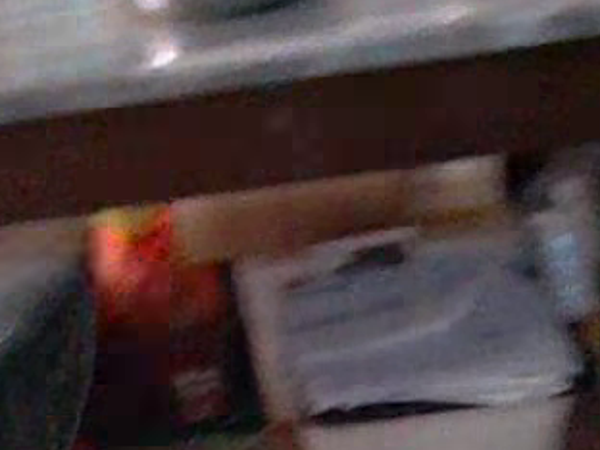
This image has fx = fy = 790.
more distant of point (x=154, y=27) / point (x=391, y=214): point (x=391, y=214)
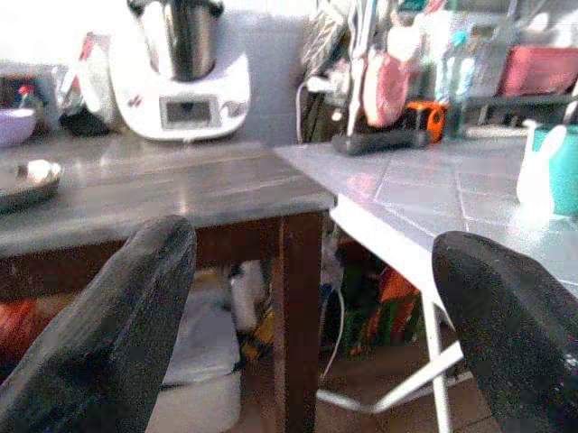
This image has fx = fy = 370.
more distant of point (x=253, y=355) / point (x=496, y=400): point (x=253, y=355)
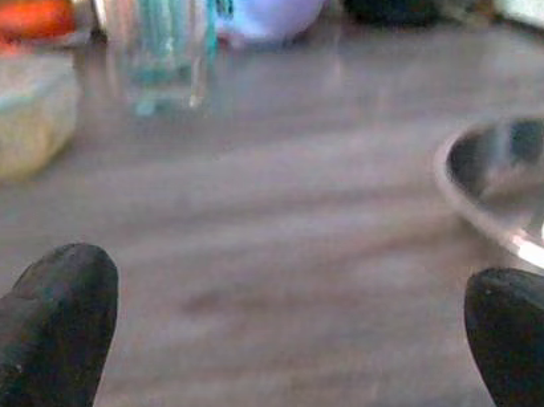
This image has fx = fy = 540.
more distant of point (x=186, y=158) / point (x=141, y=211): point (x=186, y=158)
